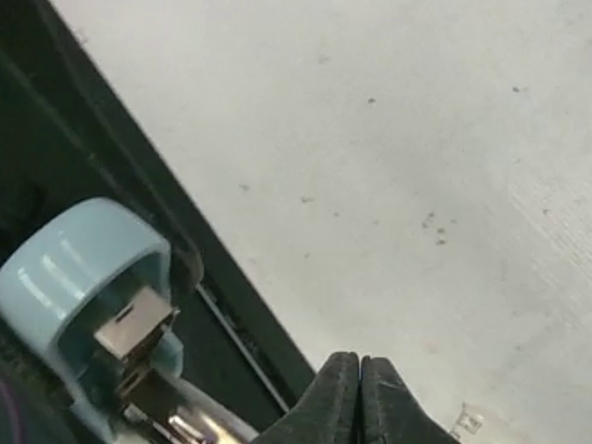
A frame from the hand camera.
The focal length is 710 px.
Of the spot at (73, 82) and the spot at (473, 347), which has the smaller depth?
spot at (73, 82)
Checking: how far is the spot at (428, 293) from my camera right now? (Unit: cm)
43.0
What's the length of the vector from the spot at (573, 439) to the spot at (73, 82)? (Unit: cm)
33.3
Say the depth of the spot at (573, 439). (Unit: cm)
36.8
